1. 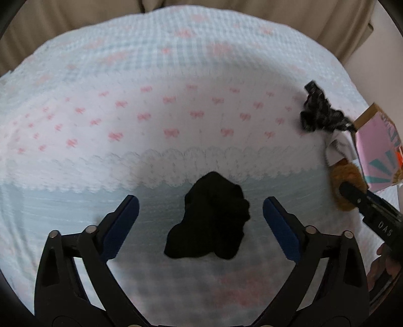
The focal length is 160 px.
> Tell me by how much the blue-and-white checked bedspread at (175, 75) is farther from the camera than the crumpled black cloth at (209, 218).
The blue-and-white checked bedspread at (175, 75) sits deeper in the scene than the crumpled black cloth at (209, 218), by 85 millimeters.
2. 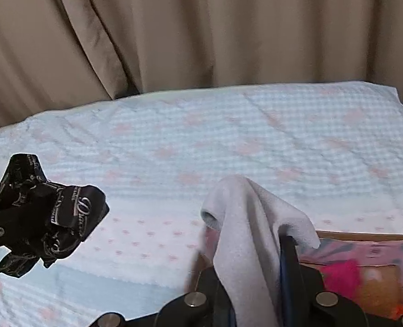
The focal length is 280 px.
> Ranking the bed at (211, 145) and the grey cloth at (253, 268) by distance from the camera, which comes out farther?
In terms of distance to the camera, between the bed at (211, 145) and the grey cloth at (253, 268) the larger belongs to the bed.
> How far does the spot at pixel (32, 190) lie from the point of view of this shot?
Measured from the camera, the spot at pixel (32, 190) is 176 millimeters away.
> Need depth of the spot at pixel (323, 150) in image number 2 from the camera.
Along the camera's viewing axis, the spot at pixel (323, 150) in image number 2 is 573 millimeters out.
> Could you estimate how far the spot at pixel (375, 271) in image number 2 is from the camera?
The scene depth at the spot at pixel (375, 271) in image number 2 is 362 millimeters.
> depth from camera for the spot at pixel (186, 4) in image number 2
Relative to the camera, the spot at pixel (186, 4) in image number 2 sits at a depth of 734 millimeters.
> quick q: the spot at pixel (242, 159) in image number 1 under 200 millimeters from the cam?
yes
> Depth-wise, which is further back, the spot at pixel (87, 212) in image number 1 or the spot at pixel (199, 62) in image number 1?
Between the spot at pixel (87, 212) in image number 1 and the spot at pixel (199, 62) in image number 1, the greater distance from the camera belongs to the spot at pixel (199, 62) in image number 1.
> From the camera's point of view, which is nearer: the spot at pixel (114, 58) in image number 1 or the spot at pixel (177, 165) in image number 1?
The spot at pixel (114, 58) in image number 1 and the spot at pixel (177, 165) in image number 1 differ in depth, and the closer of them is the spot at pixel (177, 165) in image number 1.
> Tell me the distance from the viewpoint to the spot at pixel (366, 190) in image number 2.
Measured from the camera, the spot at pixel (366, 190) in image number 2 is 482 millimeters away.
